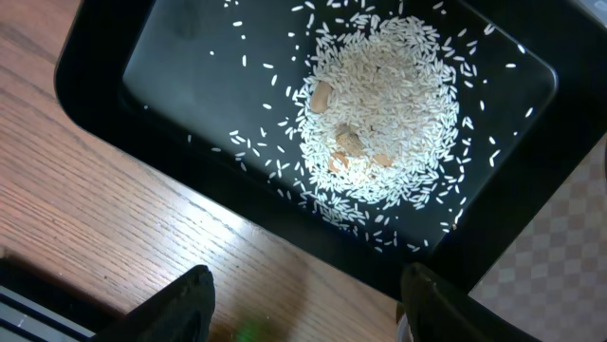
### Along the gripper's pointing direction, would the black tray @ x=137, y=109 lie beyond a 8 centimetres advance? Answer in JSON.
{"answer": true}

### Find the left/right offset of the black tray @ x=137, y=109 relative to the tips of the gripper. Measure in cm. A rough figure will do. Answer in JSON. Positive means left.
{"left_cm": 11}

